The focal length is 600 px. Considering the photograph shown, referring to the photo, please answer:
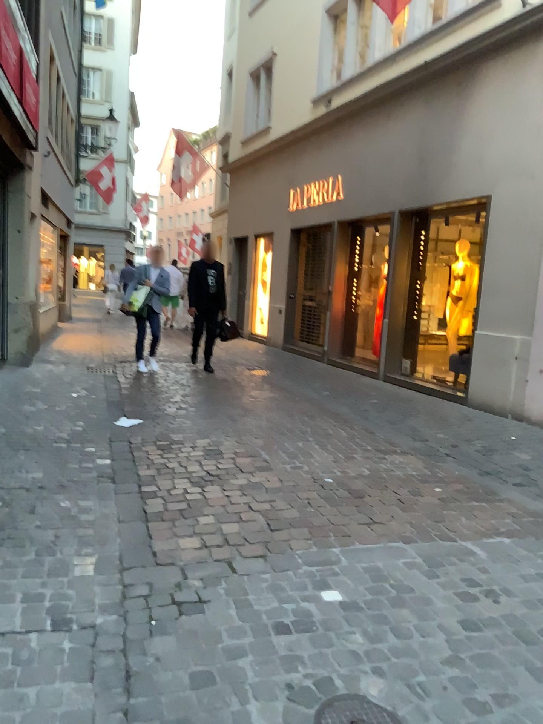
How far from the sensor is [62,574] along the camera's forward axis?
2.51m

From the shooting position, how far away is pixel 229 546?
2881mm

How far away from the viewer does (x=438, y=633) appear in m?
2.22

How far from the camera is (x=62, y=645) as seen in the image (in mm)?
2045

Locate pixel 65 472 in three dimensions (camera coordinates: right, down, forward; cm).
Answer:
(-131, 76, 386)

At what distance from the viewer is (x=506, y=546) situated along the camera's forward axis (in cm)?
308

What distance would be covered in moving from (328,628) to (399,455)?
2541 millimetres

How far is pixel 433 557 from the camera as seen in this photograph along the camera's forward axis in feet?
9.46

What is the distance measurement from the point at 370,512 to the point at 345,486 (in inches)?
16.8

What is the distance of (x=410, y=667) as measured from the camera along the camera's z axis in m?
2.01

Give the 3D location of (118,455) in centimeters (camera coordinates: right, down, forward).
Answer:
(-108, 72, 432)

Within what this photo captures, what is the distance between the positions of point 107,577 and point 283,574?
29.2 inches

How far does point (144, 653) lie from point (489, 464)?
327 cm

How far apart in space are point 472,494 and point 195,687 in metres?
2.48

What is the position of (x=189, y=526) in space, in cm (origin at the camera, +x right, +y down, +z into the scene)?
(-42, 88, 310)

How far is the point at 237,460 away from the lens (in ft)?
14.1

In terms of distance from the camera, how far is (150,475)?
3908 mm
